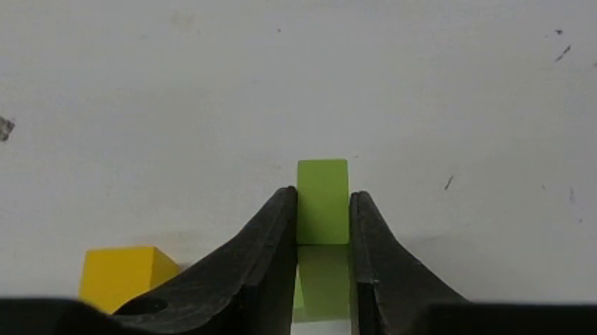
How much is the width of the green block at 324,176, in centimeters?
1.2 cm
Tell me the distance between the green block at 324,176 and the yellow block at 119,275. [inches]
3.7 in
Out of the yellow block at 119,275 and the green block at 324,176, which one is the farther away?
the yellow block
